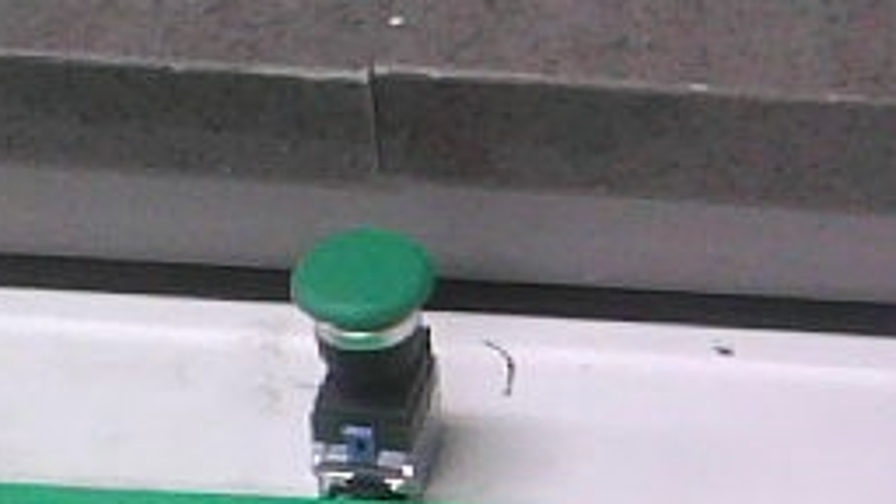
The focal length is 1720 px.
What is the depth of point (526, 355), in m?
0.555
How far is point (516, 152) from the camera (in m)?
0.523
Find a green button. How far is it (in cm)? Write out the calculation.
Pixel: (365, 274)
Endpoints: (292, 280), (432, 280)
Span in the image = 432 − 292 = 140 px
Actual span ≈ 3.7 cm
Distance from the camera = focal length × actual span / span in the image = 1720 × 3.7 / 140 = 45.5 cm
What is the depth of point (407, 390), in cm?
48.0
